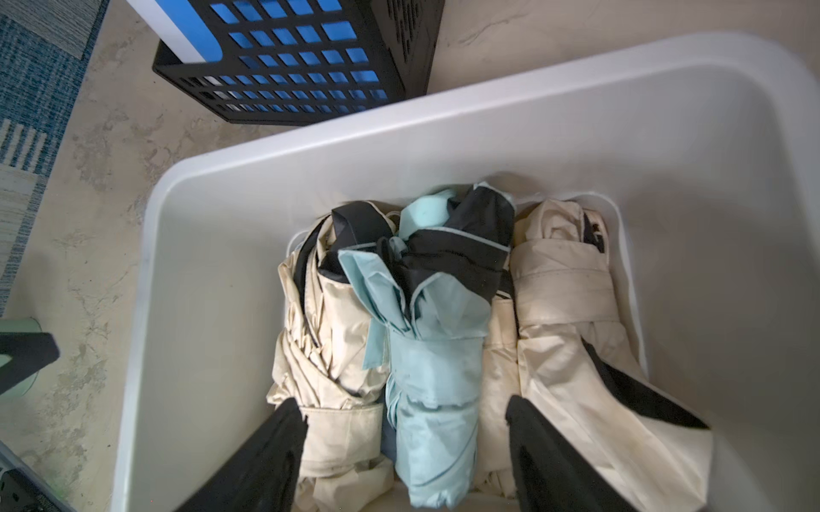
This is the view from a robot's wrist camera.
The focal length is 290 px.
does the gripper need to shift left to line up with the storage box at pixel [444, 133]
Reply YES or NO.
NO
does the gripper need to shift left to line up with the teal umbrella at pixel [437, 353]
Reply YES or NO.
NO
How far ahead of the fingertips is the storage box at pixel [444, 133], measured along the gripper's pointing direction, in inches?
3.4in
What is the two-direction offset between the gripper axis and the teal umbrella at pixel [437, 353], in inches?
right: 0.6in and down: 0.9in
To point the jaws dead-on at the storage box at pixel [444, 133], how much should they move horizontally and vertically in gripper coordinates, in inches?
right: 0.7in and up: 2.9in
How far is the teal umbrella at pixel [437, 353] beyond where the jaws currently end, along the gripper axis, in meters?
0.050m
